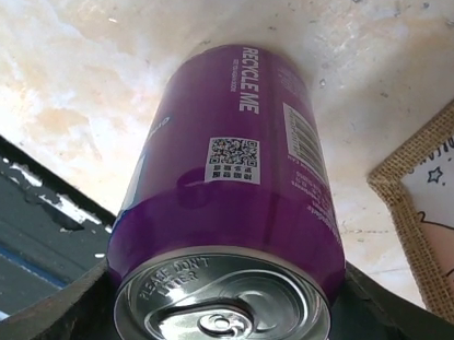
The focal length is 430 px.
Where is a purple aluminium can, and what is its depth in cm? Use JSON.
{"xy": [225, 253], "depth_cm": 9.2}
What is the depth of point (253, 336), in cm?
7.4
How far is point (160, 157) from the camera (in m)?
0.116
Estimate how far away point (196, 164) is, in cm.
10.6
